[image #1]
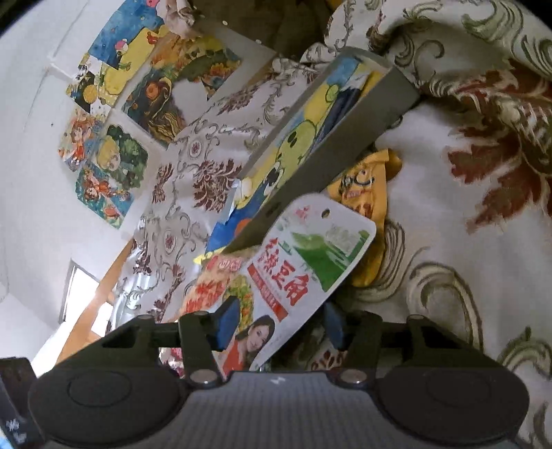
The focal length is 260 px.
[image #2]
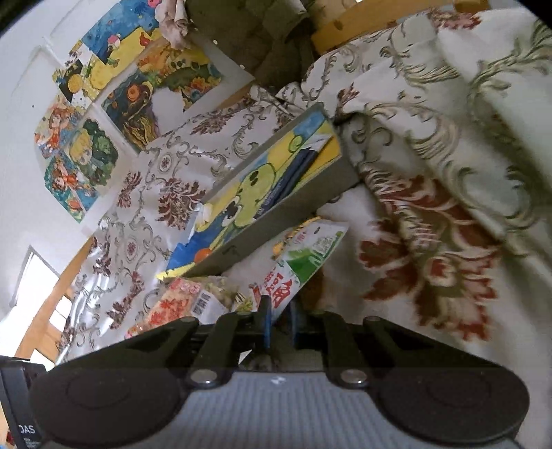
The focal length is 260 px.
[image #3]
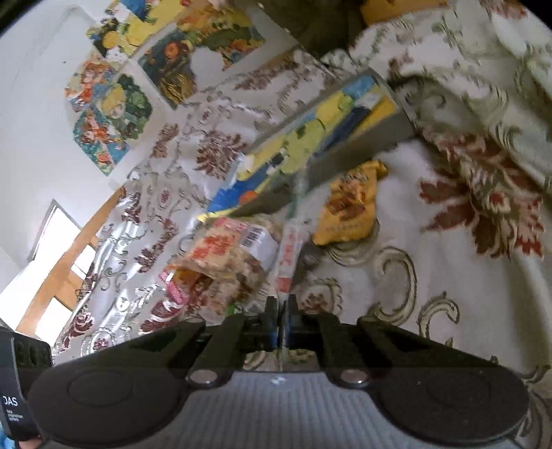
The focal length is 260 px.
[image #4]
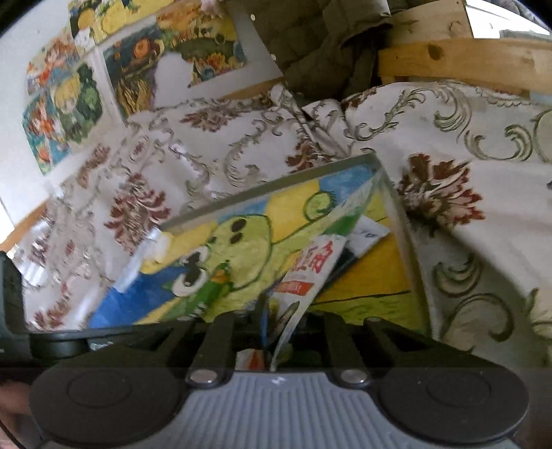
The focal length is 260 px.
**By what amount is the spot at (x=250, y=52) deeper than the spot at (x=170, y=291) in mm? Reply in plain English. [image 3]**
From the camera, the spot at (x=250, y=52) is more distant than the spot at (x=170, y=291) by 566mm.

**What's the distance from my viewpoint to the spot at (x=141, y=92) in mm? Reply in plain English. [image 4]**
From the lens, the spot at (x=141, y=92) is about 763mm away.

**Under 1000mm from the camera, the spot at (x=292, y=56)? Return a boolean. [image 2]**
True

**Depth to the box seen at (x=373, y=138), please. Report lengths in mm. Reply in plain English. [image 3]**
The range from the camera to the box seen at (x=373, y=138) is 256mm.

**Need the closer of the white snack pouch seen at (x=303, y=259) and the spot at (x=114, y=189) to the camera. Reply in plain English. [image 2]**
Between the white snack pouch seen at (x=303, y=259) and the spot at (x=114, y=189), the one more in the foreground is the white snack pouch seen at (x=303, y=259).

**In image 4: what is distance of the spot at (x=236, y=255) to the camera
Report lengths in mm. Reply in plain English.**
The spot at (x=236, y=255) is at a depth of 293mm.

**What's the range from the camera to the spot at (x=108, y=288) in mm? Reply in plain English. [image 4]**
Seen from the camera, the spot at (x=108, y=288) lies at a depth of 360mm.

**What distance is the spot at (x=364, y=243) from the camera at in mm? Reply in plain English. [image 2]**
The scene depth at the spot at (x=364, y=243) is 206mm.

